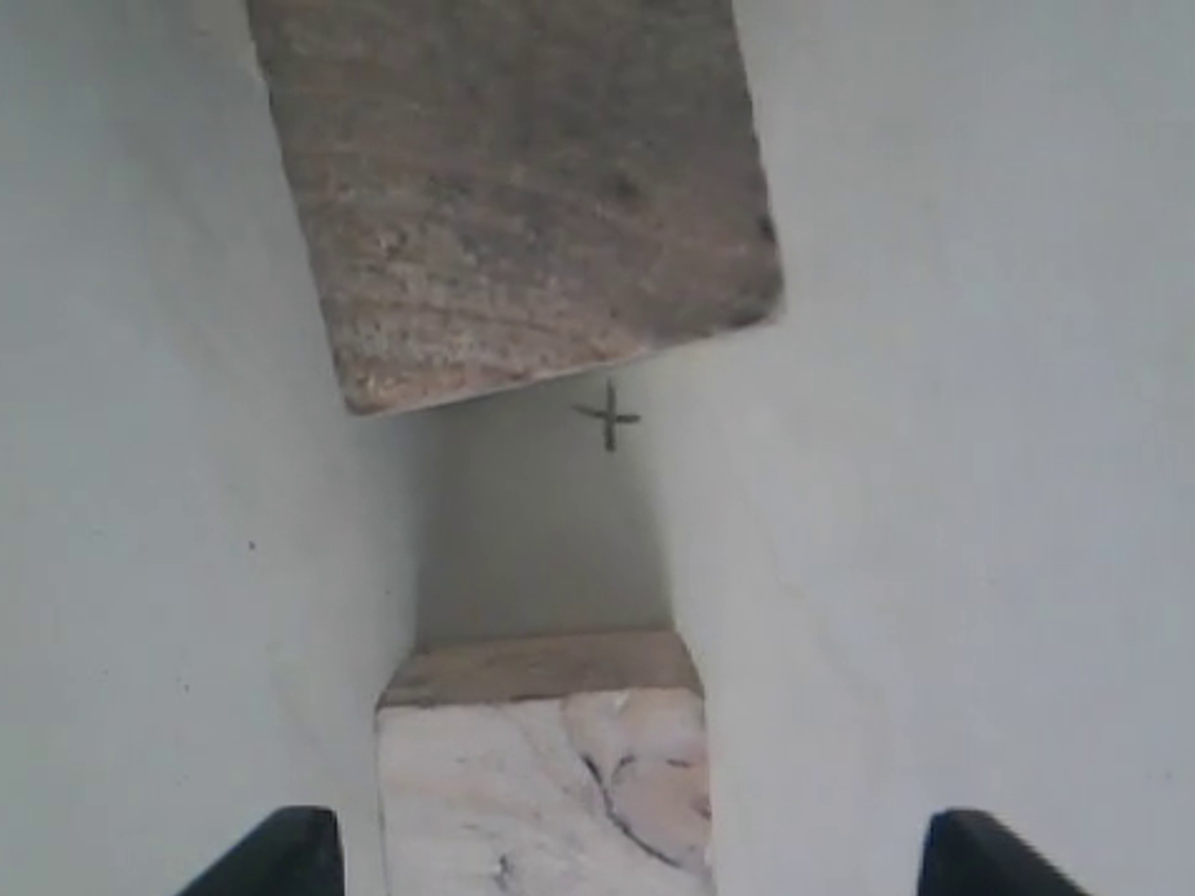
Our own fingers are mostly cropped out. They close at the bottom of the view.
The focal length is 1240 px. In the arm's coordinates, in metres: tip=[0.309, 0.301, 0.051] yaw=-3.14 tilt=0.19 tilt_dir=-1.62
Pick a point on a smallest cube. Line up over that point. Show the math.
Smallest cube: pixel (544, 761)
Where the gripper would land: (617, 791)
Offset right in the picture ~ -0.009 m
Offset up in the picture ~ 0.003 m
Picture right, in the arm's axes = (cos(yaw), sin(yaw)) = (cos(-3.14), sin(-3.14)) = (-1.000, -0.002)
Picture up, in the arm's axes = (-sin(yaw), cos(yaw)) = (0.002, -1.000)
Move = offset right * picture right + offset up * picture up = -0.009 * (-1.000, -0.002) + 0.003 * (0.002, -1.000) = (0.009, -0.003) m
Target = tip + move = (0.309, 0.301) + (0.009, -0.003) = (0.318, 0.298) m
Distance to move = sqrt(0.009**2 + (-0.003)**2) = 0.009 m
Lined up before the move (within 0.02 m)? 0.009 < 0.02, so yes
